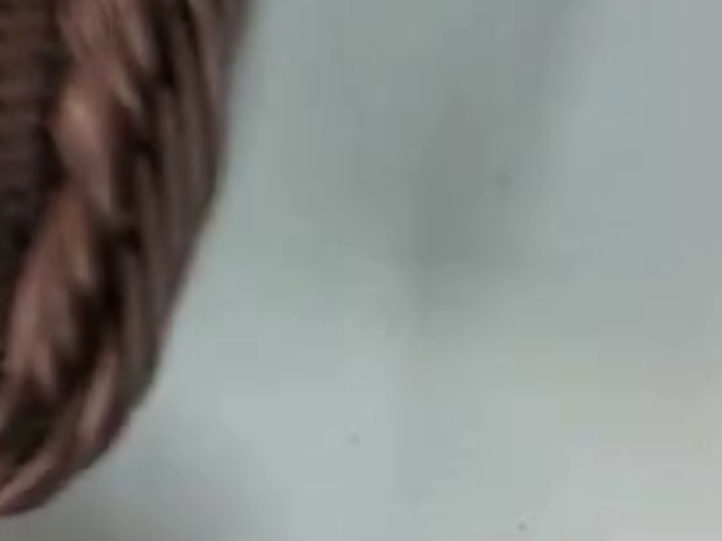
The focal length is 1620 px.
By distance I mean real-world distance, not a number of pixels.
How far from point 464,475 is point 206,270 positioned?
0.173 ft

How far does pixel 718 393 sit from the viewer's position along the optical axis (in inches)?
9.86

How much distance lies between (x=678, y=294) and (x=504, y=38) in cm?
4.7

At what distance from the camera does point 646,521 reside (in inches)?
9.92

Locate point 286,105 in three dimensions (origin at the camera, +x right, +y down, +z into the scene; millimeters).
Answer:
(-12, -26, 259)

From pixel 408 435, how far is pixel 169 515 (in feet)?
0.14

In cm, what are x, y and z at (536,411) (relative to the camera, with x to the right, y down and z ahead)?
(2.7, 2.2, 25.4)

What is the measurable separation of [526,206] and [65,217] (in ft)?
0.27

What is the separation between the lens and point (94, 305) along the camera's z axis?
19.7cm

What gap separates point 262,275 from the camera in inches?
10.25

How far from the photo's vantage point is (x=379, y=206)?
0.844ft

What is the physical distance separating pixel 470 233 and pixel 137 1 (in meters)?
0.08

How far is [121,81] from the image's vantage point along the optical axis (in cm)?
20.0

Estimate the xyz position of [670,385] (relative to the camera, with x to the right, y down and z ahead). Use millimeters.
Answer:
(47, 17, 251)

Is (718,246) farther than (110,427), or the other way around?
(718,246)

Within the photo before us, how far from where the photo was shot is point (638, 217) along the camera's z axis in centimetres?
25.2

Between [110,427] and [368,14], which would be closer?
[110,427]

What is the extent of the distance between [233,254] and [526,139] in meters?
0.05

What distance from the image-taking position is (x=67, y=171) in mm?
202

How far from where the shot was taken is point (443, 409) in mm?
256

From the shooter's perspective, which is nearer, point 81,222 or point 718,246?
point 81,222
